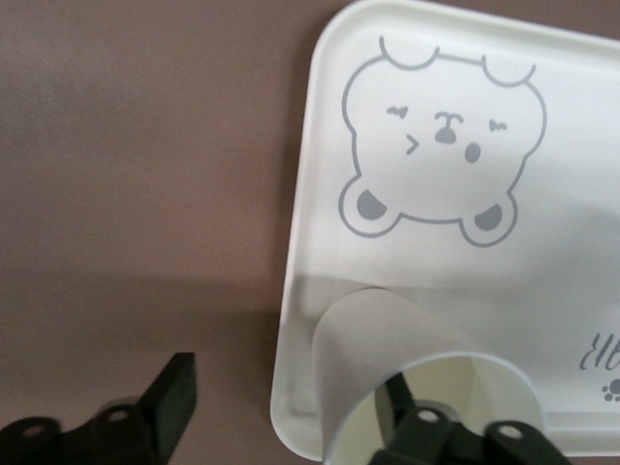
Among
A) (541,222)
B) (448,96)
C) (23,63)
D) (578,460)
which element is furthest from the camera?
(578,460)

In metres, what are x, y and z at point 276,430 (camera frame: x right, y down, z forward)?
(-0.016, 0.097, 0.206)

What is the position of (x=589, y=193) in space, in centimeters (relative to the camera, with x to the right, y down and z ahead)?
(14.6, -2.0, 21.8)

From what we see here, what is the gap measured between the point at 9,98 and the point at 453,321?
228 mm

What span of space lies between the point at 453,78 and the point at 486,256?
0.298ft

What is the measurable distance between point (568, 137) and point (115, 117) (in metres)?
0.21

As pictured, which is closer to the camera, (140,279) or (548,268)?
(140,279)

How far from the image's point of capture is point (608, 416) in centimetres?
25.5

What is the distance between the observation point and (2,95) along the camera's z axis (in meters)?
0.17

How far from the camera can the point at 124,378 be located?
0.666 ft

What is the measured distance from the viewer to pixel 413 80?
190 mm

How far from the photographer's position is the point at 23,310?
18.8cm

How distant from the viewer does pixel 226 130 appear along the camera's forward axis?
18.5cm

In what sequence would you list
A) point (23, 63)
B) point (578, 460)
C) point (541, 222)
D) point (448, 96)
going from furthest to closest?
point (578, 460)
point (541, 222)
point (448, 96)
point (23, 63)

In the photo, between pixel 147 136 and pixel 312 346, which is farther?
pixel 312 346

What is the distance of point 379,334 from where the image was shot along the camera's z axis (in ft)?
0.54

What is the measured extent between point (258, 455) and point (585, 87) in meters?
0.25

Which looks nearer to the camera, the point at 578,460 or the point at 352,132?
the point at 352,132

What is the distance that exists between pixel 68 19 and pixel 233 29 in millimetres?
65

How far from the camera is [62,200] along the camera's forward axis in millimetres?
180

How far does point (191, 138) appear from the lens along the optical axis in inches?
7.21

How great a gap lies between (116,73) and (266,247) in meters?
0.10

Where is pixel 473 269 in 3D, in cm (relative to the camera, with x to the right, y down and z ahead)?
(8.5, 1.9, 21.7)
